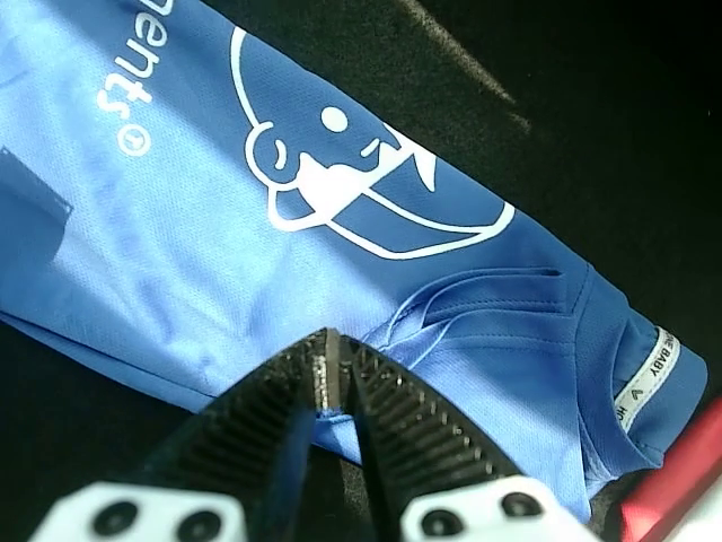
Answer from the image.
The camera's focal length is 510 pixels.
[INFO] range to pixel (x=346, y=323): 23.2 cm
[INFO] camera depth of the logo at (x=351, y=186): 22.7 cm
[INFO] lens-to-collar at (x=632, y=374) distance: 22.8 cm
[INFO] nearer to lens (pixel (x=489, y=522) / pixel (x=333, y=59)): pixel (x=489, y=522)
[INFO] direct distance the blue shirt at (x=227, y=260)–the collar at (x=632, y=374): 18.7 cm
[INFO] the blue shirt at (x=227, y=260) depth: 22.8 cm
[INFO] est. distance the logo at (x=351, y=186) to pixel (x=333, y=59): 5.6 cm
